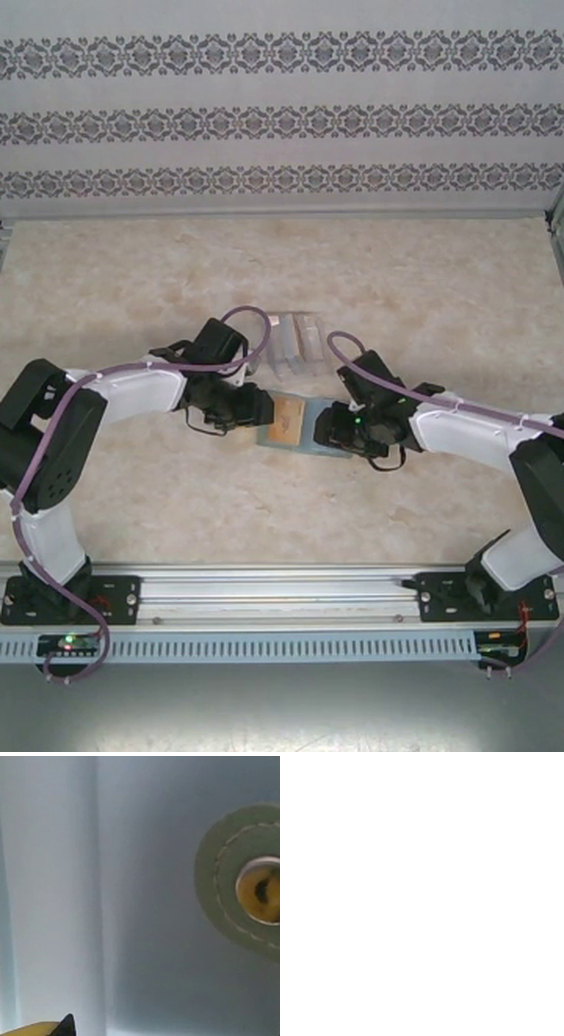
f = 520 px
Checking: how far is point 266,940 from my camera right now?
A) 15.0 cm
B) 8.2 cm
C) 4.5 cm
B
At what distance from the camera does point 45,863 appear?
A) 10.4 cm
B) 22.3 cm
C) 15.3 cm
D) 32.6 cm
A
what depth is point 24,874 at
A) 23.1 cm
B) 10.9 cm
B
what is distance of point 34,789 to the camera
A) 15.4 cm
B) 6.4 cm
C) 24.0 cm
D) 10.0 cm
D
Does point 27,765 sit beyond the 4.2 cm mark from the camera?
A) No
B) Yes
B
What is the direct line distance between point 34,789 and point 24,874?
1.9 cm
